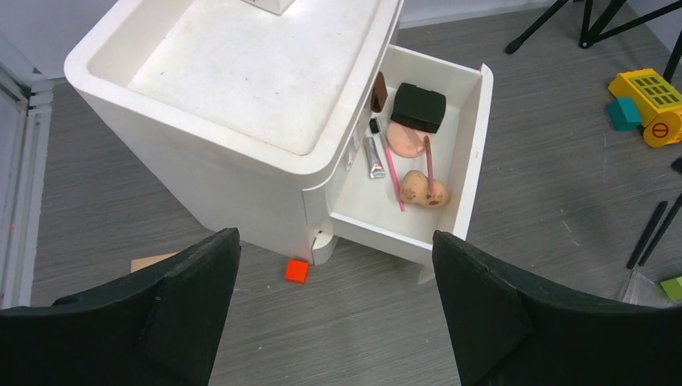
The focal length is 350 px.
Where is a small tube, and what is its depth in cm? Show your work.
Position in the image: (377, 173)
Edges: (370, 137), (378, 178)
Size in pixels = √((378 − 370)² + (178 − 137)²) = 42 px
Real size ≈ 5.4 cm
Distance = focal length × real size / size in pixels = 350 × 5.4 / 42 = 45.0 cm
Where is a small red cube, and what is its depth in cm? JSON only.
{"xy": [297, 268], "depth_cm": 43.4}
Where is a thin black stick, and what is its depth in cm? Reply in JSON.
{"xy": [657, 215], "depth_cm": 50.8}
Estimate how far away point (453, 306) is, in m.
0.122
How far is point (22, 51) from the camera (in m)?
0.539
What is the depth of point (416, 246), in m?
0.331
